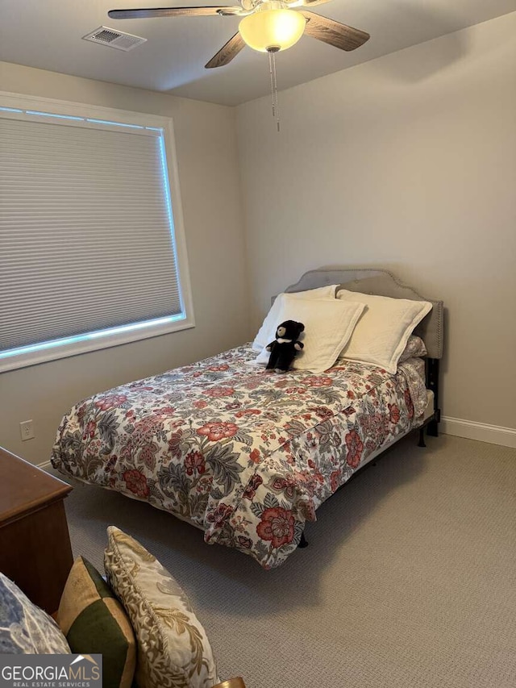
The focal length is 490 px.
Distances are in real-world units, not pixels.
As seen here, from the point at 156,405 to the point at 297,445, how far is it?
81 cm

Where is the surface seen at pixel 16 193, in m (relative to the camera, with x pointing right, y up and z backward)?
(-1.46, 0.91, -2.95)

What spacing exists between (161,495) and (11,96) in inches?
96.2

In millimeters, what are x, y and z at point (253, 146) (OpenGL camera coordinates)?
(-37, 1656, -4102)

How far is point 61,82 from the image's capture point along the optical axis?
10.1 ft

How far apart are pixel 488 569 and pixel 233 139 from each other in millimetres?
3630

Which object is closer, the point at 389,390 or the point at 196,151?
the point at 389,390

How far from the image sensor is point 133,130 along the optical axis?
3.52 meters

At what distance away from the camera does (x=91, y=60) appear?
2.88 metres

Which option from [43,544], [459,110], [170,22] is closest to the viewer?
[43,544]

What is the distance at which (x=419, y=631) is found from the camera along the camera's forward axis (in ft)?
5.92

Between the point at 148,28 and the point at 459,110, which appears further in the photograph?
the point at 459,110

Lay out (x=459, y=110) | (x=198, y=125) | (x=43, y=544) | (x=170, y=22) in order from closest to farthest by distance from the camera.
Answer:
(x=43, y=544), (x=170, y=22), (x=459, y=110), (x=198, y=125)

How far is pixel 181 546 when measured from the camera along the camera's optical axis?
7.94 ft

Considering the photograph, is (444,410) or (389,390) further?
(444,410)

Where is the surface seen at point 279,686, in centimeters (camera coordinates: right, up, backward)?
(7, -114, -163)

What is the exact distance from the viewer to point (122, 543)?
1265 mm

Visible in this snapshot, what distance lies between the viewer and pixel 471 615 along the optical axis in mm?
1859

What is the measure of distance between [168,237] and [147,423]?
75.6 inches

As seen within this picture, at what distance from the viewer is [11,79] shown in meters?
2.86

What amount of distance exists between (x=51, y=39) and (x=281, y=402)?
88.1 inches

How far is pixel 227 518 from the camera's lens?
1.96 meters

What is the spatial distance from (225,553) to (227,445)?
0.63m
